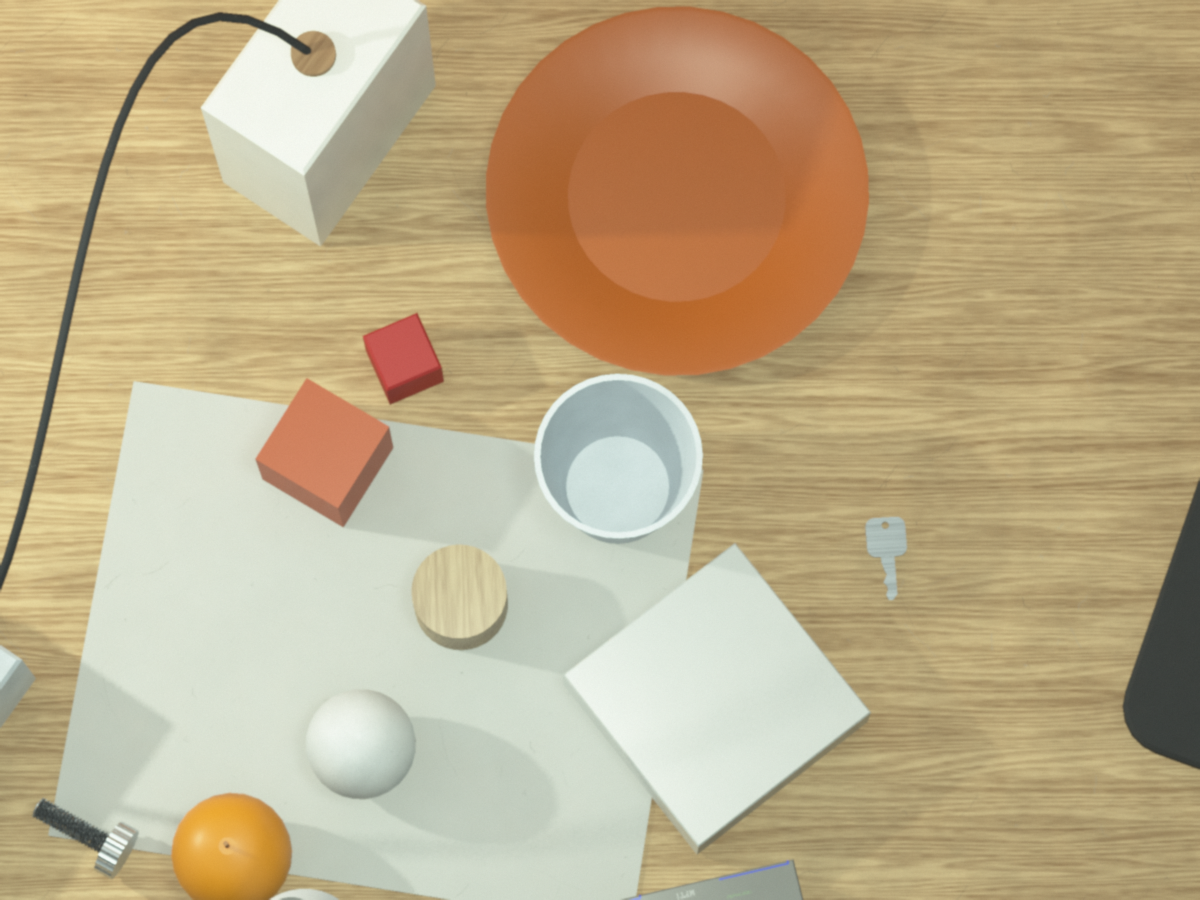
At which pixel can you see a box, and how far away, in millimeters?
(716, 698), 2244 millimeters

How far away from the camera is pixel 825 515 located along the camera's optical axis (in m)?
2.300

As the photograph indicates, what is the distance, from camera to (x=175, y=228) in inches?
91.91

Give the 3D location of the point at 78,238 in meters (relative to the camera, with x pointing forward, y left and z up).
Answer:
(2.333, 0.280, 0.114)

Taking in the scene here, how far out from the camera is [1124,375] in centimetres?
231.7

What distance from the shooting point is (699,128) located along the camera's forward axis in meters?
2.343

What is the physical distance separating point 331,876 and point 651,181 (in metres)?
0.410

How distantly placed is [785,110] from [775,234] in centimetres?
6.8

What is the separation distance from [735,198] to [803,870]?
363 millimetres

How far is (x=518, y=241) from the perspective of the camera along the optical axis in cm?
231.8

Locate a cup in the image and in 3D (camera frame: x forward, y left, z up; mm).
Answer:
(618, 457), at (2301, -10, -4)

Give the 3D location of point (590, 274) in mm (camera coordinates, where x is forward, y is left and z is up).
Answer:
(2323, 5, 94)

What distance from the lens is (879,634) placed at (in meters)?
2.286

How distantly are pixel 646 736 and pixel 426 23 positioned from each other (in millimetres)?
385

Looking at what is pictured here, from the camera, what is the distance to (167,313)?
232.4cm

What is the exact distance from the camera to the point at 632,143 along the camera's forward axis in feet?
7.680
